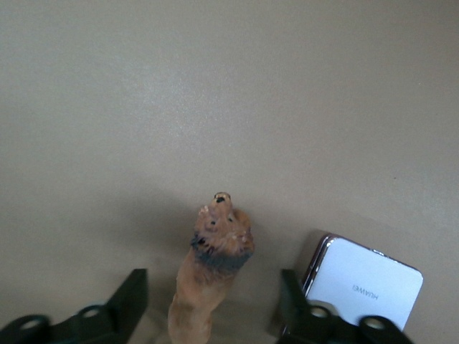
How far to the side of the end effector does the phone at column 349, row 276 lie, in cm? 8.5 cm to the right.
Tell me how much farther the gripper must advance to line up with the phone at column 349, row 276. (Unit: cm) 1.0 cm.
